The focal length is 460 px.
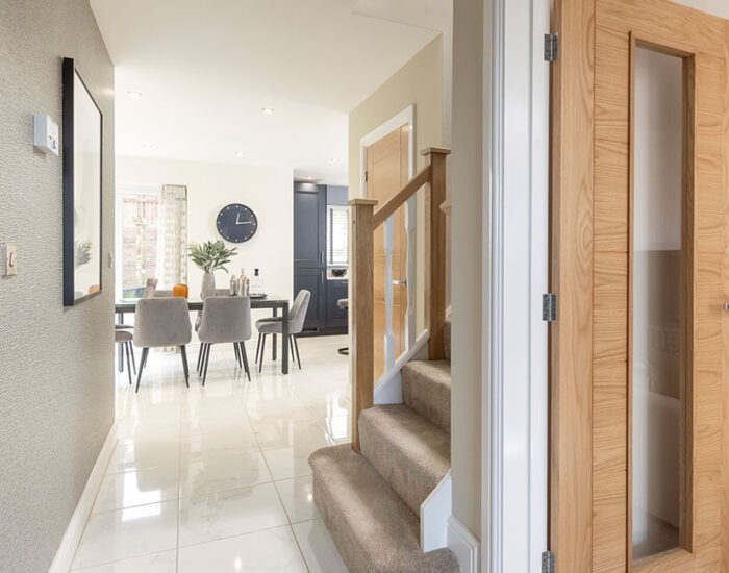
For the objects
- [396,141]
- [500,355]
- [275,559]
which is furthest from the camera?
[396,141]

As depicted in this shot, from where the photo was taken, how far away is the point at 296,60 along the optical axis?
11.3ft

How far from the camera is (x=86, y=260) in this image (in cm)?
231

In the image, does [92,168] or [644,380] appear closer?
[644,380]

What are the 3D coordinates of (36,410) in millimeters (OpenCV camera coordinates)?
(-1113, 423, 1555)

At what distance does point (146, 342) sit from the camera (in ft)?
14.8

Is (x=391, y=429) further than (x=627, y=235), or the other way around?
(x=391, y=429)

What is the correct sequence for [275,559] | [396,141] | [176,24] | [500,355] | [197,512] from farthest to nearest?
1. [396,141]
2. [176,24]
3. [197,512]
4. [275,559]
5. [500,355]

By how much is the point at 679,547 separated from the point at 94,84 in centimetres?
358

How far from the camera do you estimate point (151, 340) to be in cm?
452

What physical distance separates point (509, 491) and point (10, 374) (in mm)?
1502

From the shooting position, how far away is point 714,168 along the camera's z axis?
1.60m

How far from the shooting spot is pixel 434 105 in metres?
3.26

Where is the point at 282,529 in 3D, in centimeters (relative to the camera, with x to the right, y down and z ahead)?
(-38, 112, 211)

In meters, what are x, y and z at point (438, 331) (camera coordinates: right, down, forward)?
(0.43, 0.26, 2.66)

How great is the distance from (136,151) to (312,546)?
589 cm

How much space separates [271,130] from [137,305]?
2.41 meters

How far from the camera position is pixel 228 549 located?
6.44 ft

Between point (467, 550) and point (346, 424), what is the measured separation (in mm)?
2097

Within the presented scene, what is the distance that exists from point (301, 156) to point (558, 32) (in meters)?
5.44

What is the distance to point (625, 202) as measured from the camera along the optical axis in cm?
144

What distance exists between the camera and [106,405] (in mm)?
3010

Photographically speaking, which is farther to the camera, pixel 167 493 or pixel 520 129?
pixel 167 493
